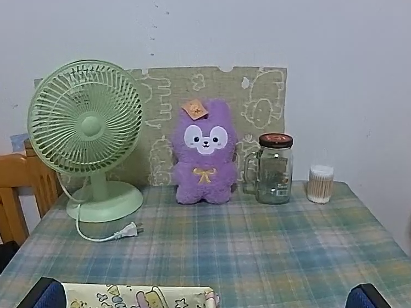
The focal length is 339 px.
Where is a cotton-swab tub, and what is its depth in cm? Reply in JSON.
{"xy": [321, 184], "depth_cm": 70.6}
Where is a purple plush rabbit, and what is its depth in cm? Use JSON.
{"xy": [204, 154], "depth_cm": 70.2}
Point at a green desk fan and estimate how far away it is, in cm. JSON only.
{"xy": [89, 142], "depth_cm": 56.2}
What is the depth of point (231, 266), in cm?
53.2
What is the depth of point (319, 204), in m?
0.72
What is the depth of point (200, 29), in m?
0.69
